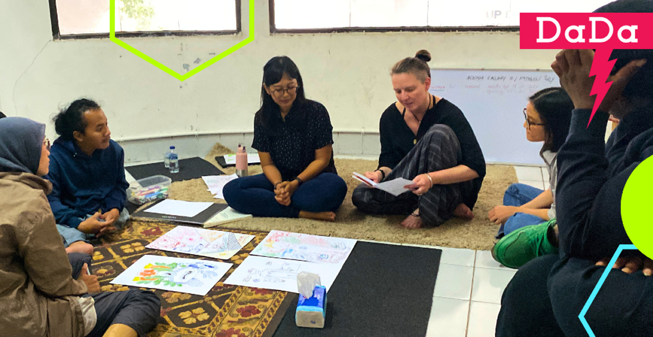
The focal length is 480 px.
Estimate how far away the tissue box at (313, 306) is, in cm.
145.6
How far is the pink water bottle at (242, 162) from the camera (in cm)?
311.5
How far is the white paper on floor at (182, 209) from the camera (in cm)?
248.2
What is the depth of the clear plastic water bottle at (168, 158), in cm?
338.9
